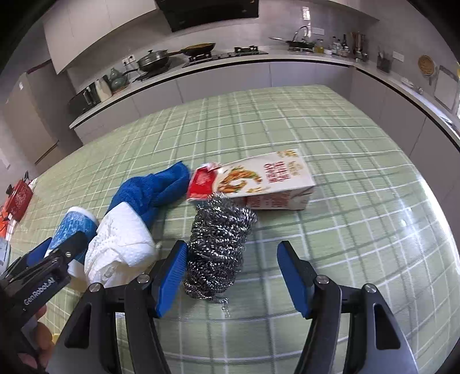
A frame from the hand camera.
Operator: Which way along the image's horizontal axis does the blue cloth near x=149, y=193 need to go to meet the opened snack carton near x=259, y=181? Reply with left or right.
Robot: right
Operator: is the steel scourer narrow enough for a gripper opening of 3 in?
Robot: yes
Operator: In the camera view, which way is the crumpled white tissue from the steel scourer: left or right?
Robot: left
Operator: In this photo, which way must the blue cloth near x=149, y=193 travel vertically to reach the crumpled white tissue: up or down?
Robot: down
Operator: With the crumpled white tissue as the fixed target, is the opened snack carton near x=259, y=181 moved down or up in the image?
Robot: down
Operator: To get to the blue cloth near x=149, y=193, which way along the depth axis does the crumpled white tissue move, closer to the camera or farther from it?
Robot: farther
